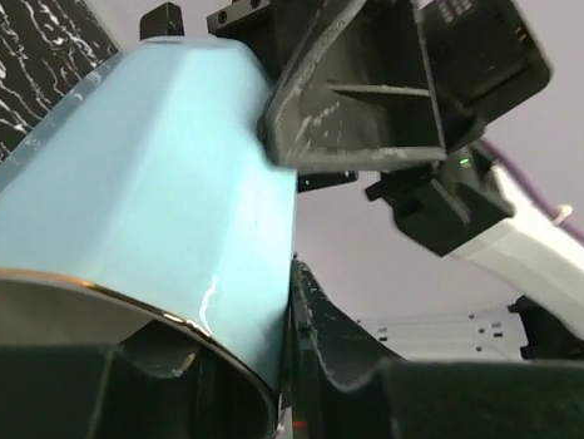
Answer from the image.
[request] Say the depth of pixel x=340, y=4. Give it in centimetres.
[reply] 15.8cm.
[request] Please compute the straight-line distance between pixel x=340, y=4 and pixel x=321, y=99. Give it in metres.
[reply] 0.040m.
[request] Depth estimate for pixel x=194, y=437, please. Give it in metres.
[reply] 0.066m.
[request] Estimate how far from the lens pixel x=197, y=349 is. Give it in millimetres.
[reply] 79mm.
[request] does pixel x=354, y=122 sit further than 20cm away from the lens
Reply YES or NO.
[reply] NO.
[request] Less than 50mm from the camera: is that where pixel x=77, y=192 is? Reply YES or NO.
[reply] NO.
